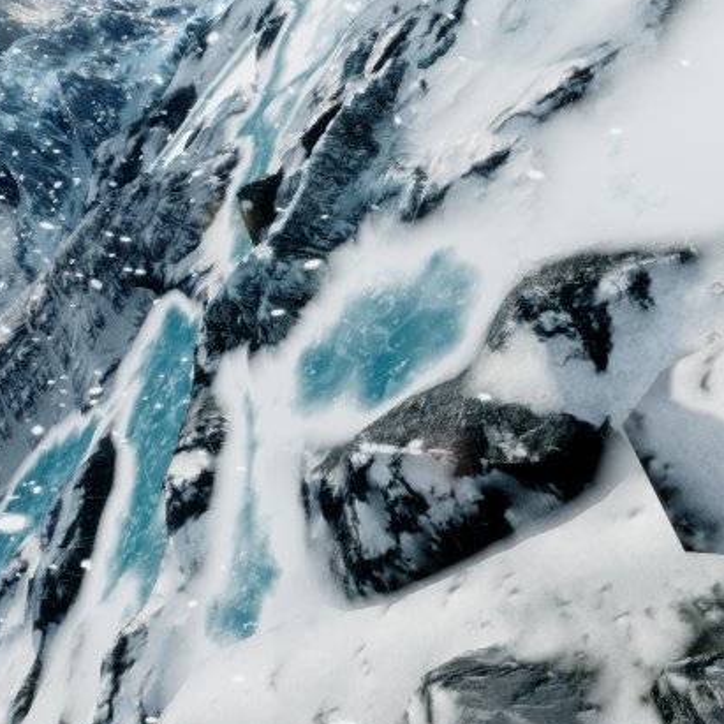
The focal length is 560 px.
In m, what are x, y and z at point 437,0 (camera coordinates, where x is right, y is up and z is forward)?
(0.93, 4.53, 6.86)

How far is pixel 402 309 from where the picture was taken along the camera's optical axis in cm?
543

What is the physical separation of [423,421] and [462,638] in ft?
4.09

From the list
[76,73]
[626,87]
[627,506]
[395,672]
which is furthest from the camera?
[76,73]

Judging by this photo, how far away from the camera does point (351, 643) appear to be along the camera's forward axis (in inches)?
148

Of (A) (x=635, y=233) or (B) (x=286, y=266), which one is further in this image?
(B) (x=286, y=266)

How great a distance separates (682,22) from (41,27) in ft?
128

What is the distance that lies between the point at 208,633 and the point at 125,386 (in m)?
5.43

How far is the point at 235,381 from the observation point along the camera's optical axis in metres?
6.81

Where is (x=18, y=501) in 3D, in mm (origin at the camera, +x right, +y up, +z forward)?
(-6954, -2783, 11047)

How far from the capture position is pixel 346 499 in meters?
3.97

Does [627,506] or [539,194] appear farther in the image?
[539,194]

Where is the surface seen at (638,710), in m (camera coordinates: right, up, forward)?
(0.94, -1.19, 2.11)

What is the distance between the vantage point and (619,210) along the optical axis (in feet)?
13.3

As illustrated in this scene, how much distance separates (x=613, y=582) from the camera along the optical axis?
276 centimetres

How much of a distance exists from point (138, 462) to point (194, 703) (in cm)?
400

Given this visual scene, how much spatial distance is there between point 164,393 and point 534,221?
612cm

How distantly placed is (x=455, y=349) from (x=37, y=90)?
24416 mm

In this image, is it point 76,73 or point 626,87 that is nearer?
point 626,87

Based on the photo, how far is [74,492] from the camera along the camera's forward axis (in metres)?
7.69

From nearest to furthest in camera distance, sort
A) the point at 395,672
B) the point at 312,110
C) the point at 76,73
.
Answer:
the point at 395,672 < the point at 312,110 < the point at 76,73

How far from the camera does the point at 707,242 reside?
3.35 m

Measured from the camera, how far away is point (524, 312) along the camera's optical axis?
368 cm
